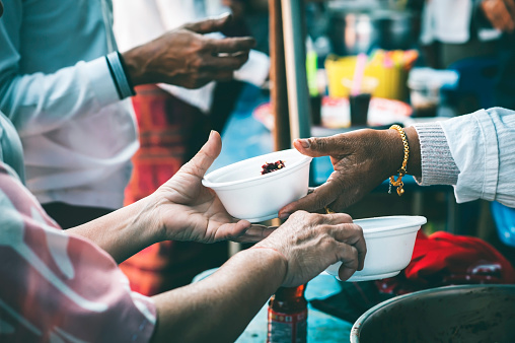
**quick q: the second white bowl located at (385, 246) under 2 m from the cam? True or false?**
true

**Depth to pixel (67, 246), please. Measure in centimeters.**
roughly 79.6 cm

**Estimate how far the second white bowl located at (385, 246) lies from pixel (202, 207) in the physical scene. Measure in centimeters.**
roughly 26.3 cm

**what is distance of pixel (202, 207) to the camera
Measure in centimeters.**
roughly 101.3 cm

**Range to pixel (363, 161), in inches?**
roughly 40.5 in

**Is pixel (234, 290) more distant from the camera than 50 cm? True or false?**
true

